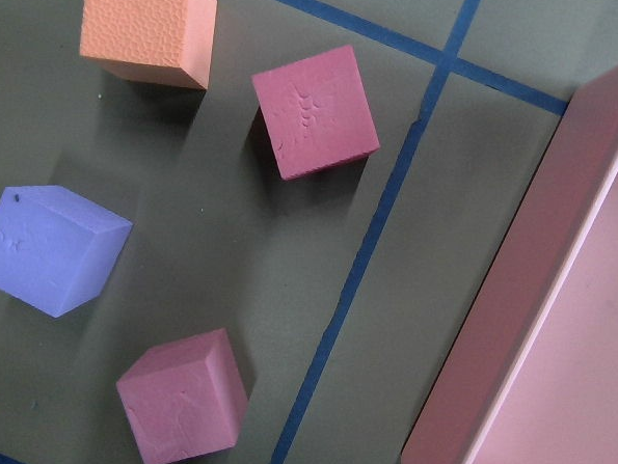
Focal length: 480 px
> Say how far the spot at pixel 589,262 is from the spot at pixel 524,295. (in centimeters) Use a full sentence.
In the real scene, the spot at pixel 589,262 and the spot at pixel 524,295 are separated by 10.4 cm, point to point.
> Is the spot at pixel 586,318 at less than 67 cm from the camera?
yes
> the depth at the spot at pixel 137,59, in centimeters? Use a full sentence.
Along the camera's viewing axis, the spot at pixel 137,59 is 27.1 cm out.
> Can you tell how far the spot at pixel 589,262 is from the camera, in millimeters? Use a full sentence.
The camera sees the spot at pixel 589,262 at a depth of 336 mm.
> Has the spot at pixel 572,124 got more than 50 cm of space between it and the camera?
no
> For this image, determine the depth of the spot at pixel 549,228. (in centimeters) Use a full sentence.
Seen from the camera, the spot at pixel 549,228 lies at a depth of 27.0 cm.
